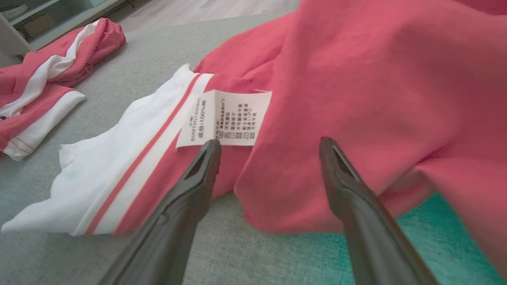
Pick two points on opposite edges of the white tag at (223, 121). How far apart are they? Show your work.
True span: about 2.6 cm
Edges: (223, 91), (224, 144)
Span in the image = sqrt((224 - 223)^2 + (144 - 91)^2) = 53 px
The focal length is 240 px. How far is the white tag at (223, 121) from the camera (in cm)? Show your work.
Depth = focal length * true span / span in the image = 240 * 2.6 / 53 = 11.8 cm
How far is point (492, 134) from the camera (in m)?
0.09
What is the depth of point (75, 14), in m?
1.77
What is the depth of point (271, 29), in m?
0.17
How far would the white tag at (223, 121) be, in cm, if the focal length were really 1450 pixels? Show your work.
Depth = focal length * true span / span in the image = 1450 * 2.6 / 53 = 71.1 cm
